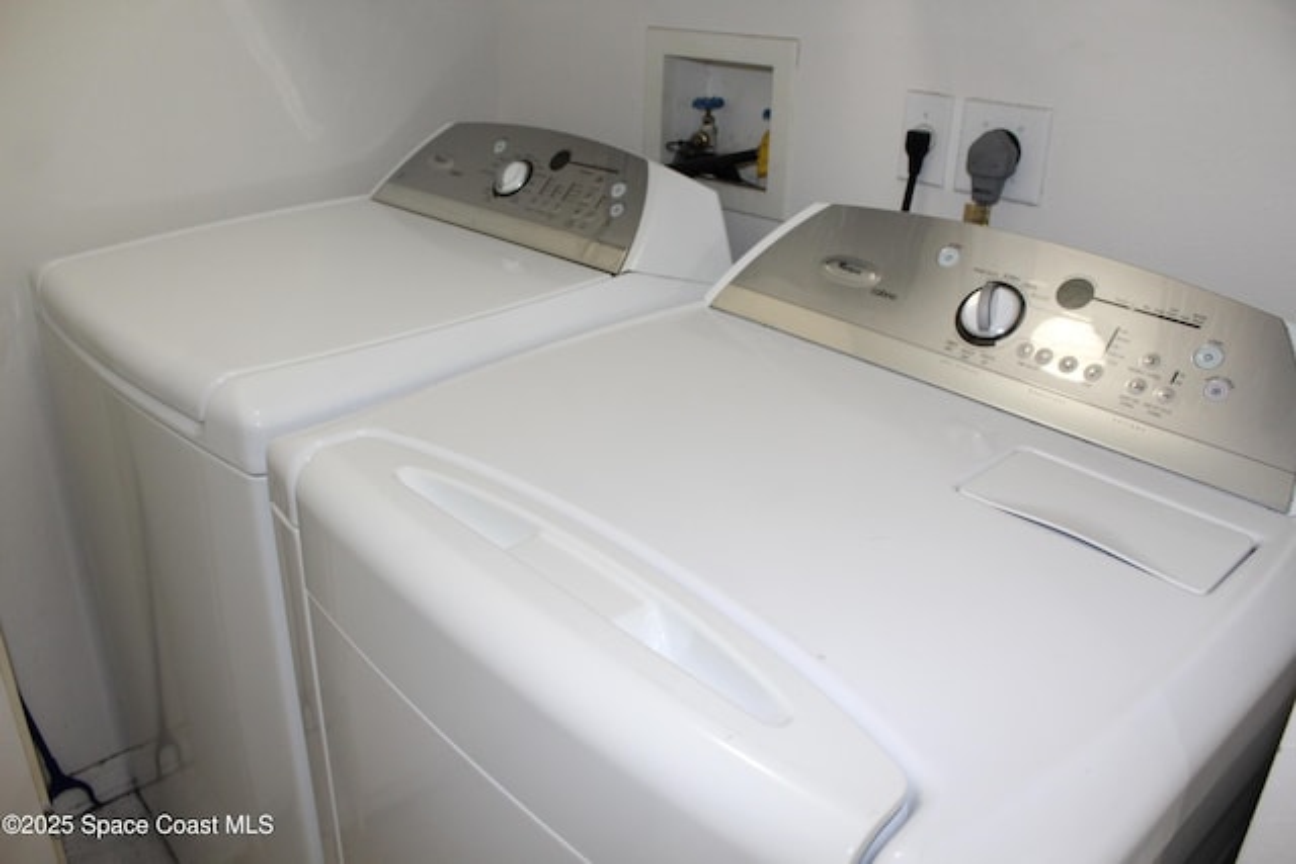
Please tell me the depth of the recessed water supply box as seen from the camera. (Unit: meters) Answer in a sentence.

The image puts the recessed water supply box at a depth of 2.03m.

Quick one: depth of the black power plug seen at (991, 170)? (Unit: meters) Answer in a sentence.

The range from the camera to the black power plug seen at (991, 170) is 1.62m.

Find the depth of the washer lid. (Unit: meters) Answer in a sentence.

Judging by eye, the washer lid is 1.68m from the camera.

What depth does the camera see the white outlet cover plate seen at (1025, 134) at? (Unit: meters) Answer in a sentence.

The white outlet cover plate seen at (1025, 134) is at a depth of 1.62m.

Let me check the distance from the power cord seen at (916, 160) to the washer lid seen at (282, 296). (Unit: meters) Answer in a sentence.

The distance from the power cord seen at (916, 160) to the washer lid seen at (282, 296) is 0.79m.

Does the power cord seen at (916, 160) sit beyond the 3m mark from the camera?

No.

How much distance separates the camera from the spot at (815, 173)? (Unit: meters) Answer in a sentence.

Measured from the camera, the spot at (815, 173) is 1.86m away.

